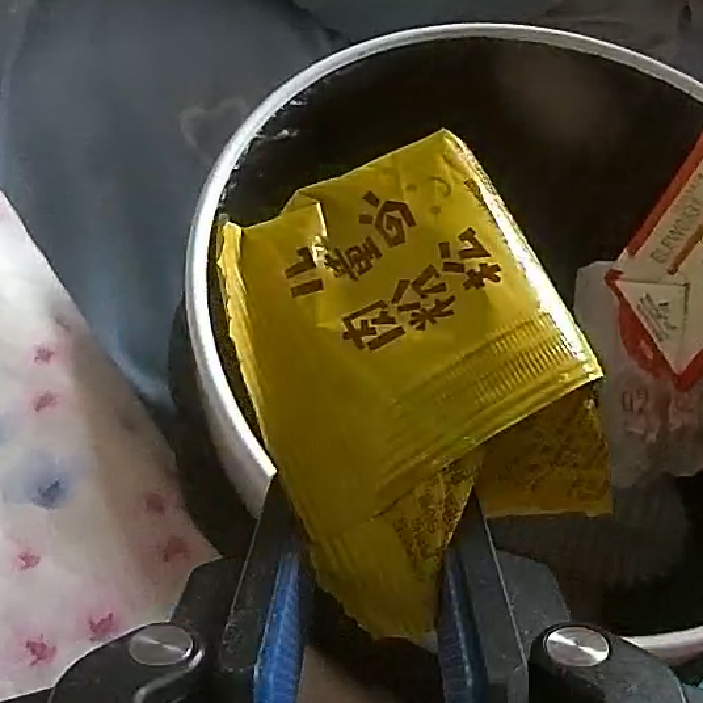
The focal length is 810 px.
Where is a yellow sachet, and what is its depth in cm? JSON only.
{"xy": [401, 332], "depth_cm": 10.5}
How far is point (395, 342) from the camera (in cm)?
10.4
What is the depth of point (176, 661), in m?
0.075
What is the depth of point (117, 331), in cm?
29.7
